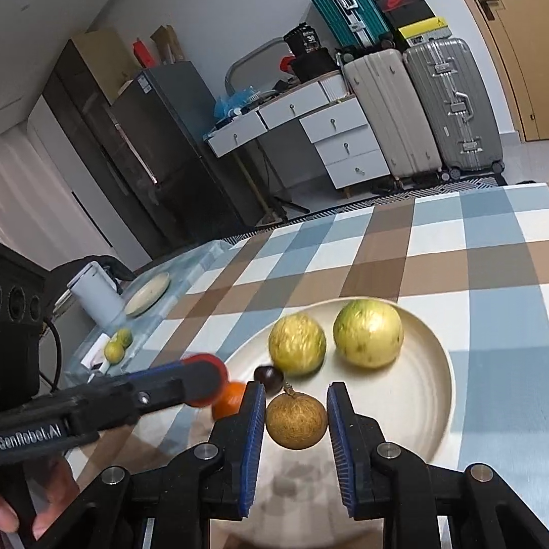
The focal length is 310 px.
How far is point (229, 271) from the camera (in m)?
0.515
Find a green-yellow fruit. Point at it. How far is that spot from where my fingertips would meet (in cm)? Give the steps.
Where the fingertips would meet: at (297, 402), depth: about 12.9 cm
Green-yellow fruit: at (368, 330), depth: about 19.5 cm
Ahead = object depth - fingertip depth = 19.5 - 12.9 = 6.6 cm
Right of the fingertips: about 4.6 cm
Down from the fingertips: about -2.8 cm
Distance = sqrt(ahead^2 + right^2 + down^2) = sqrt(6.6^2 + 4.6^2 + (-2.8)^2) = 8.5 cm
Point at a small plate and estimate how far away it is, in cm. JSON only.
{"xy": [298, 511], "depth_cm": 16.5}
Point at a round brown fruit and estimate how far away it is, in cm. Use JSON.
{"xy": [295, 417], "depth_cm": 11.4}
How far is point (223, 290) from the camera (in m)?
0.466
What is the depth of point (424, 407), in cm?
17.7
